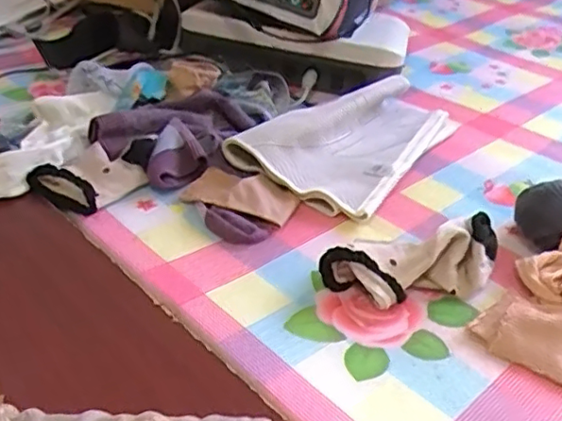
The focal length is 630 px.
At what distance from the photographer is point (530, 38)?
1079 millimetres

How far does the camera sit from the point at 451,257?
0.511 m

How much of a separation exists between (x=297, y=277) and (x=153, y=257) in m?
0.121

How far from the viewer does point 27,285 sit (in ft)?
1.677

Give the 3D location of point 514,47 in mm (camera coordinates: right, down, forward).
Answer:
(388, -271, 1050)

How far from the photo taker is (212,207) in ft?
1.875

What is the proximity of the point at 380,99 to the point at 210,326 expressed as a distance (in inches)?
16.24

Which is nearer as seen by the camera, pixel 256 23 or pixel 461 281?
pixel 461 281

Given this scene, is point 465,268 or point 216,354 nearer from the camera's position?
point 216,354

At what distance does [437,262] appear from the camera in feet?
1.667

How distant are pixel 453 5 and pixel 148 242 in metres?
0.901

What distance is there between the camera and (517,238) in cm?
58.2

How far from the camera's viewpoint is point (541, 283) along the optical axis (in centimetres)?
50.3

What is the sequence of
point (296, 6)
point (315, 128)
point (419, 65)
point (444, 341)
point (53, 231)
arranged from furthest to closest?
point (419, 65) > point (296, 6) > point (315, 128) > point (53, 231) > point (444, 341)

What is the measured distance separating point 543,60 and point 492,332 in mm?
692

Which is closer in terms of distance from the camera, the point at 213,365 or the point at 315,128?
the point at 213,365

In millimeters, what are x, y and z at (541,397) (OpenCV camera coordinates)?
(177, 128, 430)

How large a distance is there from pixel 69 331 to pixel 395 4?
878mm

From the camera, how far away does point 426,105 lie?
0.816m

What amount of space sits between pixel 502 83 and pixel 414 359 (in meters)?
0.587

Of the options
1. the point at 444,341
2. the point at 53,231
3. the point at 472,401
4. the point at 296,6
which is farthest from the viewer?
the point at 296,6

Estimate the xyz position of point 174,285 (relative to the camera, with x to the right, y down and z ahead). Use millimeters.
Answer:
(-84, 59, 494)

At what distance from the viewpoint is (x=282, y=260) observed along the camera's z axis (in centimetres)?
53.7
